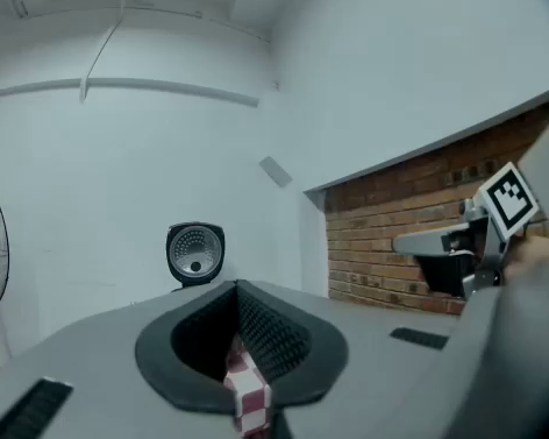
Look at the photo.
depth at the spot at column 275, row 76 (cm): 122.2
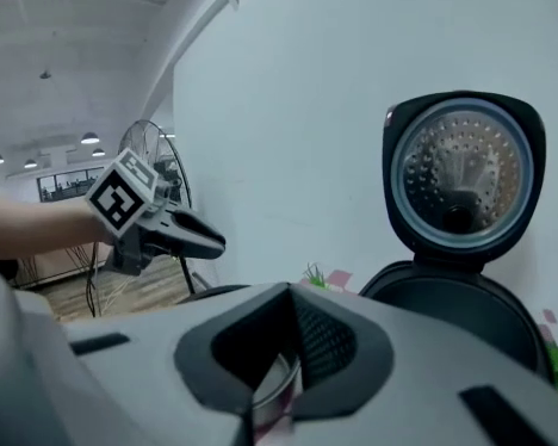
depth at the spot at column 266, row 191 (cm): 75.1
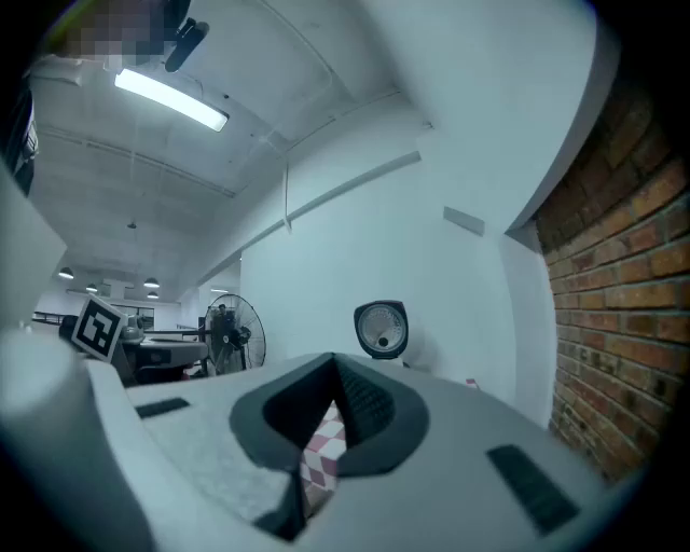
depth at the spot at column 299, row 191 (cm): 142.0
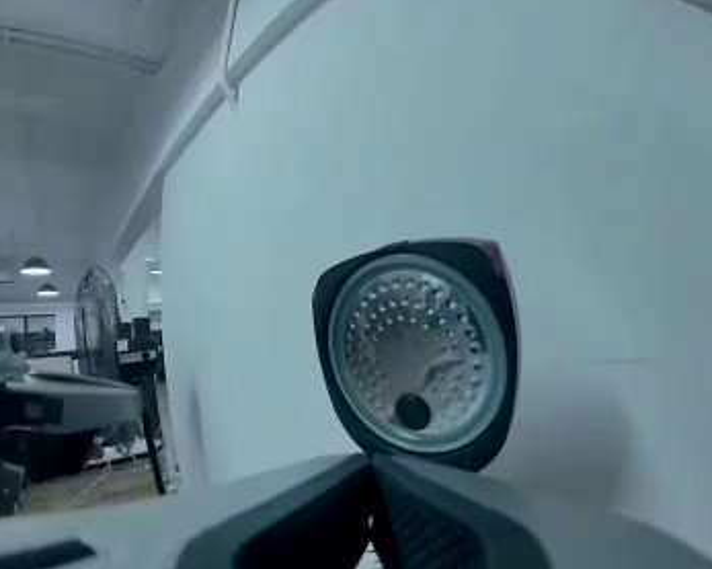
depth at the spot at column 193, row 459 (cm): 140.7
